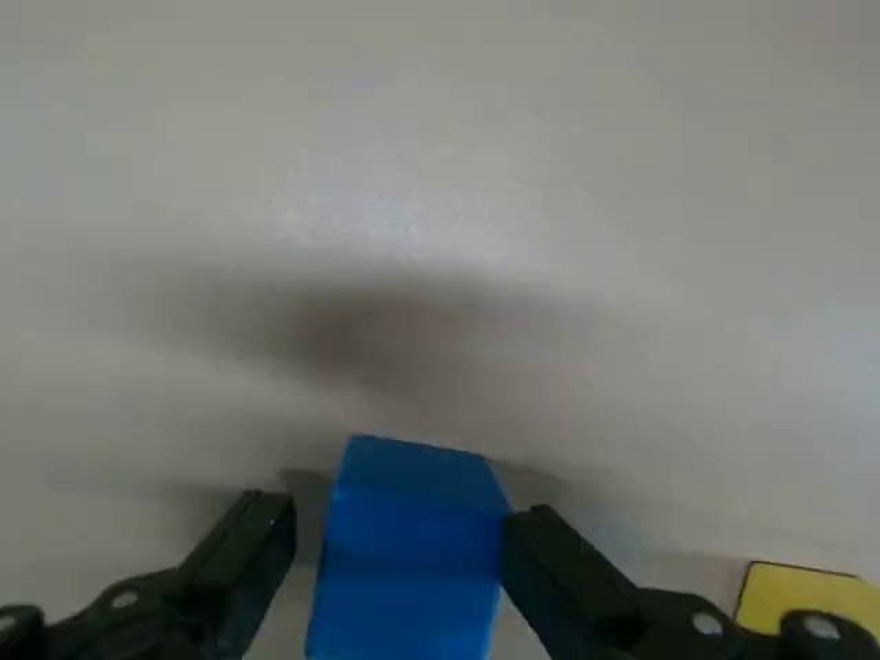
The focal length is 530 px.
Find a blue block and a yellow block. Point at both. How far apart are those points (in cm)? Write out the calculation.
Blue block: at (407, 576), depth: about 13.6 cm
Yellow block: at (777, 590), depth: about 19.3 cm
Offset across the image: about 13.5 cm
Depth offset = 19.3 - 13.6 = 5.7 cm
Distance = sqrt(offset across the image^2 + depth offset^2) = sqrt(13.5^2 + 5.7^2) = 14.7 cm
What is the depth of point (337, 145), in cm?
17.0
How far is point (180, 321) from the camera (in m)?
0.173
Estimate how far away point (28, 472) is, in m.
0.174
